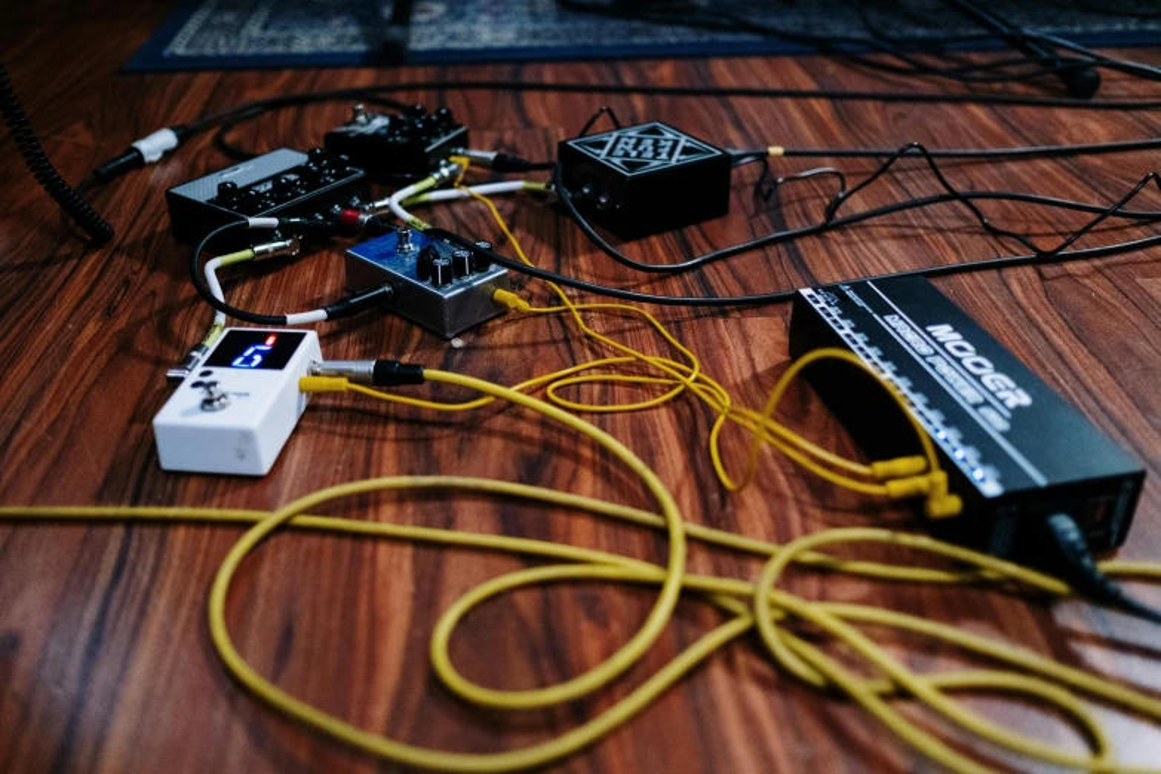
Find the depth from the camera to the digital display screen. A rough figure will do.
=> Roughly 624mm.
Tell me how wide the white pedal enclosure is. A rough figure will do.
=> Roughly 44mm.
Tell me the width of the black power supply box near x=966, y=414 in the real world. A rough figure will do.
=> Roughly 69mm.
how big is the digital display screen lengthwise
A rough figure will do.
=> Roughly 38mm.
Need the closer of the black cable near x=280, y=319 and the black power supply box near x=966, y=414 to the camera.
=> The black power supply box.
